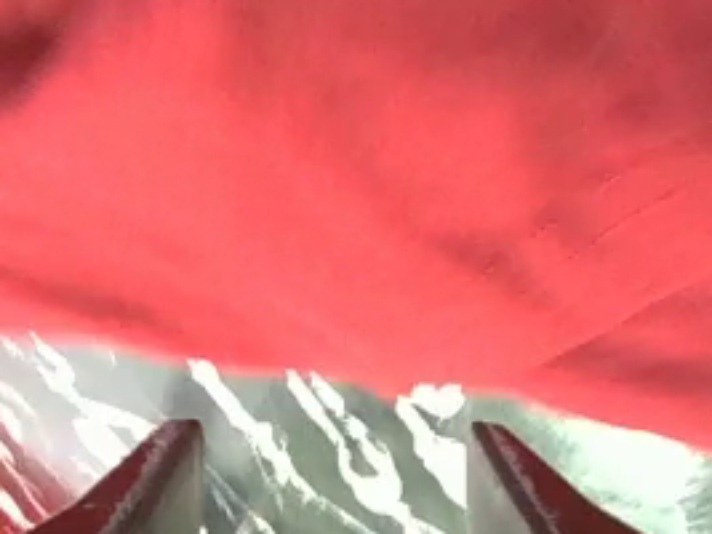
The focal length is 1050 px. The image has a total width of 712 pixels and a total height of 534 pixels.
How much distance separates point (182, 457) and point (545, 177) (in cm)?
7.2

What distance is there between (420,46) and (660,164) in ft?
0.128

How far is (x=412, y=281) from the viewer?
0.631 ft

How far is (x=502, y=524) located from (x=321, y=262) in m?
0.094

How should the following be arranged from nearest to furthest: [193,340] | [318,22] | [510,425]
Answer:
1. [318,22]
2. [510,425]
3. [193,340]

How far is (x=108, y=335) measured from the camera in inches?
11.83

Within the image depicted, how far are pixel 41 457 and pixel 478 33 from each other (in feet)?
1.147

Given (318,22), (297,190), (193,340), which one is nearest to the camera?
(318,22)

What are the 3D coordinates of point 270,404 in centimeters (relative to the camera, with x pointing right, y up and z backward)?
(-2.5, -4.1, -30.7)

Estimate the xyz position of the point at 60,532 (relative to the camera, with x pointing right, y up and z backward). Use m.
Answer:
(-0.029, -0.026, -0.100)

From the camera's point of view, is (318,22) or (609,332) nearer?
(318,22)

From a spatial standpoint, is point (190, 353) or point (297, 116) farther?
point (190, 353)

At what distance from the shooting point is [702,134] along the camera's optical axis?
0.147 m

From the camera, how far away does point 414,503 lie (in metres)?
0.314

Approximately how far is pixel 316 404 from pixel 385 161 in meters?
0.135

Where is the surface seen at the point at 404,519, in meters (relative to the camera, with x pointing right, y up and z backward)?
(0.015, -0.079, -0.325)

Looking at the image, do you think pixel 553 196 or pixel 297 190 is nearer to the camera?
pixel 553 196

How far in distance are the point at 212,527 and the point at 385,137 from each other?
280mm

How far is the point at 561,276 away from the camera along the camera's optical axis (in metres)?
0.175

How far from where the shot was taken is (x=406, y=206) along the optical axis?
0.579 feet

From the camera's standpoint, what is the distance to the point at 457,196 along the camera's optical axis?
0.171 m

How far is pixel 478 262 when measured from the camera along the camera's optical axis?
18.0 centimetres

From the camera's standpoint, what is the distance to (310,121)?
0.172 m
